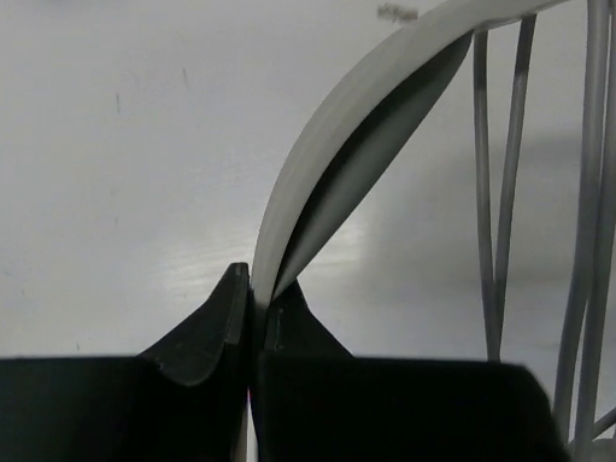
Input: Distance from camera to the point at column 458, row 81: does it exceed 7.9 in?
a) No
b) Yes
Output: b)
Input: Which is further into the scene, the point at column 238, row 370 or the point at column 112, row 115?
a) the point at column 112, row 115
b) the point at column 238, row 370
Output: a)
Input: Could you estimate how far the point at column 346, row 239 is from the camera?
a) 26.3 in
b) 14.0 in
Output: b)
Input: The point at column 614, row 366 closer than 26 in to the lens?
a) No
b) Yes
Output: b)
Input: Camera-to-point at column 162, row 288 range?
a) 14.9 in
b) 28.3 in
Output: a)
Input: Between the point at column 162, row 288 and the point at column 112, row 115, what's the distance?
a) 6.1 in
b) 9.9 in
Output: a)
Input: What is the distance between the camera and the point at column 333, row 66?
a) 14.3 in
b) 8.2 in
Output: a)
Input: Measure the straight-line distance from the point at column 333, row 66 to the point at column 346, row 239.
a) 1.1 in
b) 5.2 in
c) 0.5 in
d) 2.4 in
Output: b)
